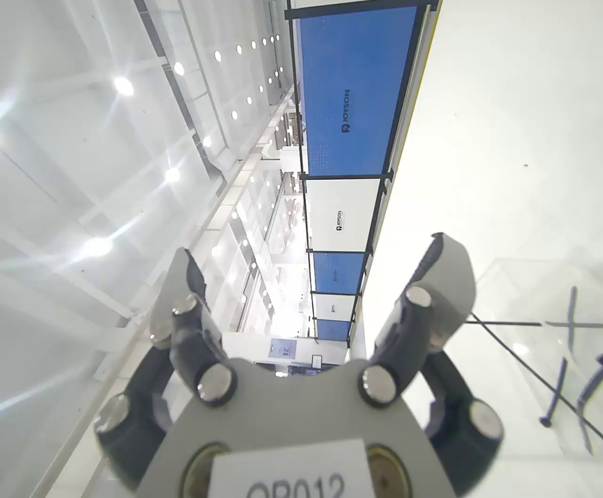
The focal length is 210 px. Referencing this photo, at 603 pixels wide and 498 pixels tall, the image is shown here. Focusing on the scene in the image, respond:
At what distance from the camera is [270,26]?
16.382ft

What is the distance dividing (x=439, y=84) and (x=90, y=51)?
351.8cm

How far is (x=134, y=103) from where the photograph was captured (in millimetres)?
2619

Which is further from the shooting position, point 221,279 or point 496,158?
point 221,279

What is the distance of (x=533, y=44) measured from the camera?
0.161 m

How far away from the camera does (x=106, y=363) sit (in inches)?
112.39

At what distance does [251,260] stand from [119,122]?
3.445 metres

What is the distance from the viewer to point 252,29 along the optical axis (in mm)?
4428

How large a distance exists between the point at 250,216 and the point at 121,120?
8.778 ft

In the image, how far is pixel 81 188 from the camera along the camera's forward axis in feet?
7.528

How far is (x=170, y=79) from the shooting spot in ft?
9.948

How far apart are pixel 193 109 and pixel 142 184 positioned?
4.875ft

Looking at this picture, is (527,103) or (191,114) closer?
(527,103)

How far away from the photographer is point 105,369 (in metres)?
2.833

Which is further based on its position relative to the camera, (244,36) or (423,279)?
(244,36)

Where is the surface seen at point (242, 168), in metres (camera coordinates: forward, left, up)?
(4.876, 1.756, 1.496)

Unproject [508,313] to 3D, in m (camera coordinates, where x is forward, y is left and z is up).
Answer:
(0.178, -0.162, -0.069)
